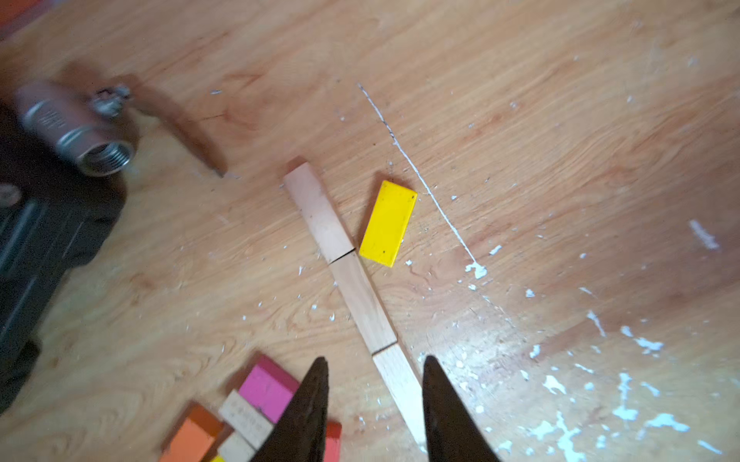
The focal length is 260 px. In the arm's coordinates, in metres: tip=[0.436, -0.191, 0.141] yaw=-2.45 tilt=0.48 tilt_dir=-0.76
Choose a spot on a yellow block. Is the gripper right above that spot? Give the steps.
Yellow block: pixel (387, 222)
Going straight down, the gripper lands at: (383, 288)
Offset right in the picture ≈ 0.004 m
Offset up in the picture ≈ 0.052 m
Picture right, in the arm's axes = (cos(yaw), sin(yaw)) = (cos(-2.45), sin(-2.45)) = (-0.770, -0.638)
Picture up, in the arm's axes = (-sin(yaw), cos(yaw)) = (0.638, -0.770)
Move = offset right · picture right + offset up · picture up = 0.004 · (-0.770, -0.638) + 0.052 · (0.638, -0.770) = (0.030, -0.043) m
Target = tip + move = (0.436, -0.191) + (0.030, -0.043) = (0.466, -0.234) m
Distance to move = √(0.030² + (-0.043)²) = 0.052 m
Lined up (within 0.02 m)? 0.052 ≥ 0.02, so no
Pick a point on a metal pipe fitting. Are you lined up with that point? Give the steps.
Metal pipe fitting: pixel (75, 131)
Going straight down, the gripper lands at: (383, 288)
Offset right in the picture ≈ -0.220 m
Offset up in the picture ≈ 0.114 m
Picture right, in the arm's axes = (cos(yaw), sin(yaw)) = (cos(-2.45), sin(-2.45)) = (-0.770, -0.638)
Picture up, in the arm's axes = (-sin(yaw), cos(yaw)) = (0.638, -0.770)
Move = offset right · picture right + offset up · picture up = -0.220 · (-0.770, -0.638) + 0.114 · (0.638, -0.770) = (0.242, 0.053) m
Target = tip + move = (0.436, -0.191) + (0.242, 0.053) = (0.678, -0.138) m
Distance to move = √(0.242² + 0.053²) = 0.248 m
Lined up (within 0.02 m)? 0.248 ≥ 0.02, so no
